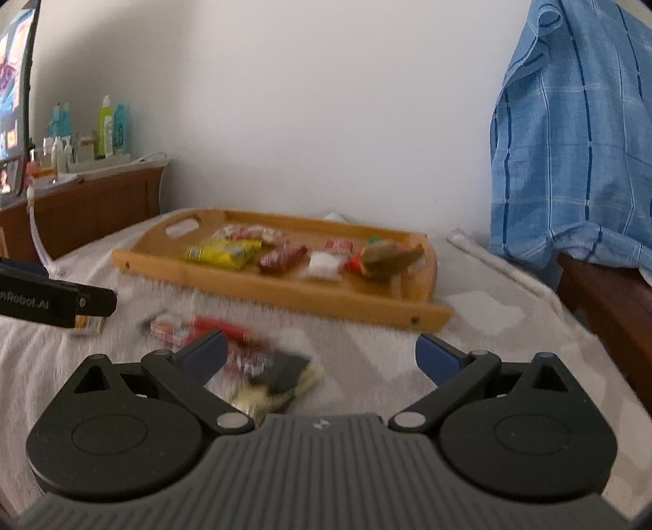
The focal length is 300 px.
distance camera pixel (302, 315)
27.2 cm from the camera.
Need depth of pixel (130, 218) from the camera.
That's 62.5 cm.
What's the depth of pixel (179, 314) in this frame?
I'd say 25.8 cm.
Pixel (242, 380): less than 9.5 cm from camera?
Nope
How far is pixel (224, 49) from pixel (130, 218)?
About 48.8 cm.
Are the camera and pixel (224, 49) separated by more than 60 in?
Nope
